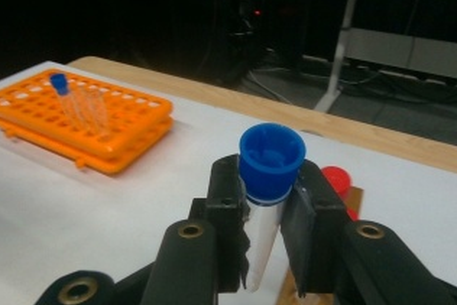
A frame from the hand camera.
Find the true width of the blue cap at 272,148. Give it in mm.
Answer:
I'd say 13 mm.
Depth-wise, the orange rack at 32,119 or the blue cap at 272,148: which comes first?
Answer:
Closer: the blue cap
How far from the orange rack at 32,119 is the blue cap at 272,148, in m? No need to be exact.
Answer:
That's roughly 0.41 m.
